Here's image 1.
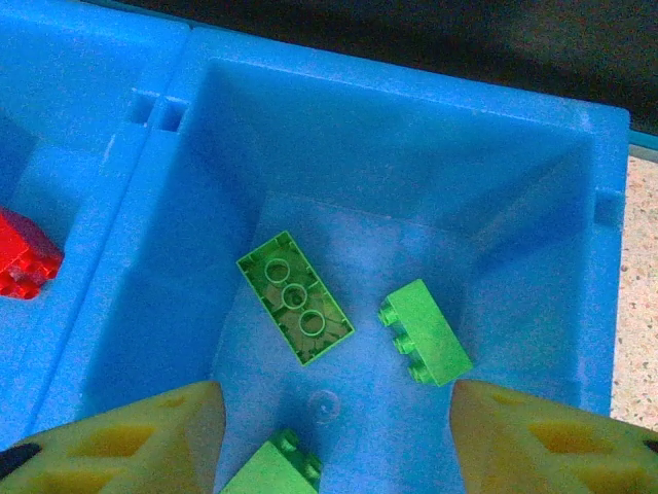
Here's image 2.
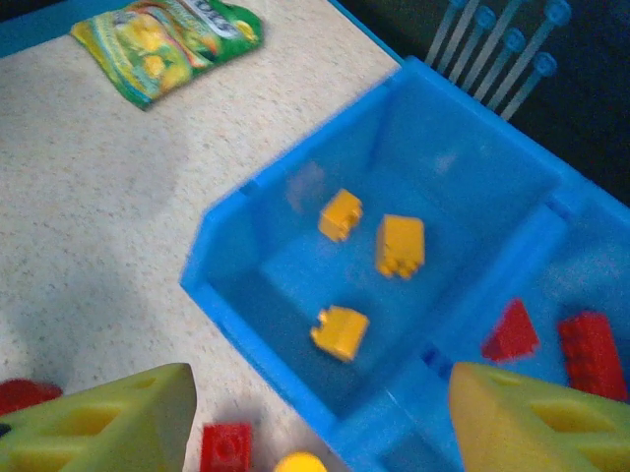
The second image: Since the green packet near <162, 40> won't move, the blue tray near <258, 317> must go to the left in the image to meet it.
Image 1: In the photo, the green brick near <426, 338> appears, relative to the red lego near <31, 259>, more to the right.
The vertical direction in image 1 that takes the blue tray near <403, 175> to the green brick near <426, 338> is down.
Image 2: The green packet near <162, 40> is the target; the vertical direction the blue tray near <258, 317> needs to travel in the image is up.
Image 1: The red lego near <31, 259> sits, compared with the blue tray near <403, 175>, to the left in the photo.
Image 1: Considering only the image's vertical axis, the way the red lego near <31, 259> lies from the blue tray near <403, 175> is down.
